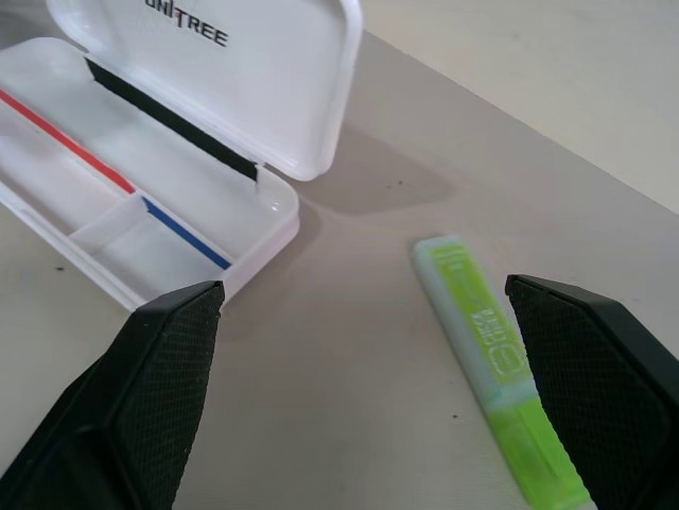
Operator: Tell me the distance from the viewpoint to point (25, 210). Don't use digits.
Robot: twenty centimetres
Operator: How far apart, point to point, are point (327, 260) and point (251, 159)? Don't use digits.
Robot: seven centimetres
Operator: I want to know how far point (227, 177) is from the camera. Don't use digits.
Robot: twenty-four centimetres
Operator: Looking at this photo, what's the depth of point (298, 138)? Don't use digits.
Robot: twenty-two centimetres
